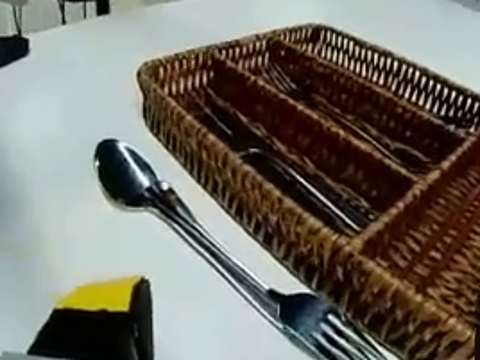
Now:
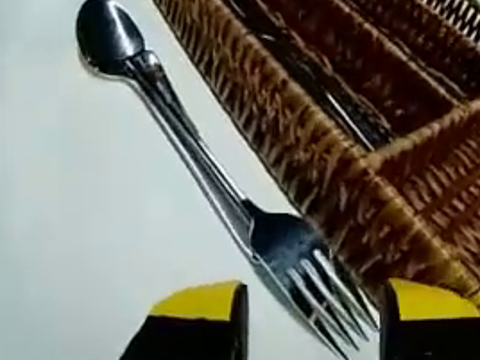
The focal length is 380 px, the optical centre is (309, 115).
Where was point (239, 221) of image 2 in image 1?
[267, 305]
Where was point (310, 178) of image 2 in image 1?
[313, 263]
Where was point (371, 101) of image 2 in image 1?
[350, 187]
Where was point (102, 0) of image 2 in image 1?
[113, 143]
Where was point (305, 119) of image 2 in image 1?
[301, 221]
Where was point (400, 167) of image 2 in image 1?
[380, 240]
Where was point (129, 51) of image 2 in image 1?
[145, 183]
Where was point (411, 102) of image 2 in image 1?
[382, 184]
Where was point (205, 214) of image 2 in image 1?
[240, 306]
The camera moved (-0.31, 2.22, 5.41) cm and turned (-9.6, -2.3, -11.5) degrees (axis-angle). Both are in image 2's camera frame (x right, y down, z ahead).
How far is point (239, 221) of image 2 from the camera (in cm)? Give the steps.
Match in image 1: (267, 305)
Lens distortion: too large to triangulate
Estimated depth ≈ 16.5 cm
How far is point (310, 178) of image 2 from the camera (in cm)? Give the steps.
Match in image 1: (313, 263)
Lens distortion: too large to triangulate
Estimated depth ≈ 16.4 cm
